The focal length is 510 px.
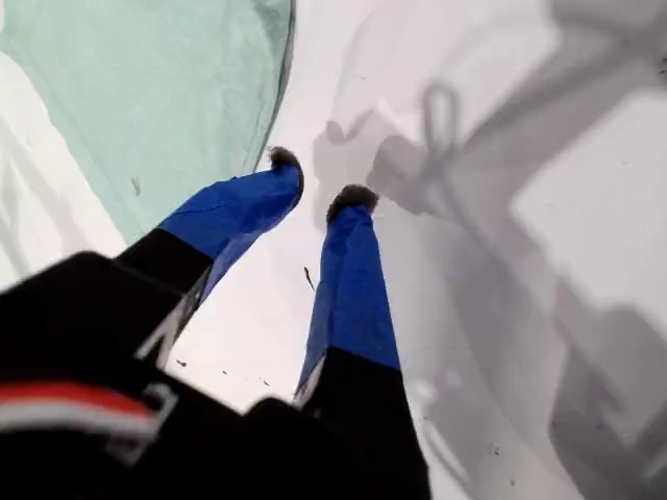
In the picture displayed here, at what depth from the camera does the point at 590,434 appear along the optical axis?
15.4cm

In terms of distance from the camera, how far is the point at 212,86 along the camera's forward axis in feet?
0.793

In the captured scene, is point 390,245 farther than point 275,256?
No

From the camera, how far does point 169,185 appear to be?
0.968ft

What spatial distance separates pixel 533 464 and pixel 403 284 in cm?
7.3

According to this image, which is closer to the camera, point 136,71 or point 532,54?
point 532,54

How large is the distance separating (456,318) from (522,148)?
0.205 ft

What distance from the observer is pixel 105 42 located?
303 mm

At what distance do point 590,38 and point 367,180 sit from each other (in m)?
0.085

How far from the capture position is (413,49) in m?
0.162

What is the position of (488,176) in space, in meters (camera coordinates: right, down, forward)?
(0.048, -0.022, 0.155)

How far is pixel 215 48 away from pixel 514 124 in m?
0.147

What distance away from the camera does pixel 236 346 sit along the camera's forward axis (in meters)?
0.300

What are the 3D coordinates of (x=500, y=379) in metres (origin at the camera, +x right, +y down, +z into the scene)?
(0.057, 0.043, 0.172)

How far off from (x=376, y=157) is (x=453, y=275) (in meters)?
0.050

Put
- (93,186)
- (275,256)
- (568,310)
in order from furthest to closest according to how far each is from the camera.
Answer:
1. (93,186)
2. (275,256)
3. (568,310)

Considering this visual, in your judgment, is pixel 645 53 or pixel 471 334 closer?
pixel 645 53

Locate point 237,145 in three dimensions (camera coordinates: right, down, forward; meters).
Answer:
(-0.044, -0.049, 0.240)

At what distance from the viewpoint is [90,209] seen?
1.298 ft

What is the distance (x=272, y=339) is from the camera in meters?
0.268

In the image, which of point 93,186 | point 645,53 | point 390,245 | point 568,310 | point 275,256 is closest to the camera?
point 645,53

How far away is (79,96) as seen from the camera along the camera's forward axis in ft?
1.149

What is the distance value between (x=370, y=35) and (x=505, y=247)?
0.083 metres
